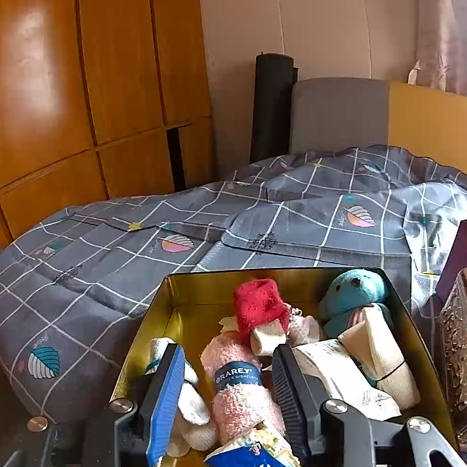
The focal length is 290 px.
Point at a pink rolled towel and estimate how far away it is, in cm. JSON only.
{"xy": [239, 383], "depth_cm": 23.2}
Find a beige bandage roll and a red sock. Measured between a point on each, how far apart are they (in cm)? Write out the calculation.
Beige bandage roll: pixel (380, 355), depth ≈ 22.5 cm
Red sock: pixel (258, 303), depth ≈ 28.8 cm
Offset in the image plane ≈ 11.4 cm
Depth offset = 28.8 − 22.5 = 6.3 cm
Total distance = √(offset in the image plane² + depth offset²) = √(11.4² + 6.3²) = 13.0 cm
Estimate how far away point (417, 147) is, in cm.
78.7
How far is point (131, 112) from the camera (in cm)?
92.8
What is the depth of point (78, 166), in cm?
80.7
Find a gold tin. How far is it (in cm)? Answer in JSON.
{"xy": [159, 313], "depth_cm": 34.0}
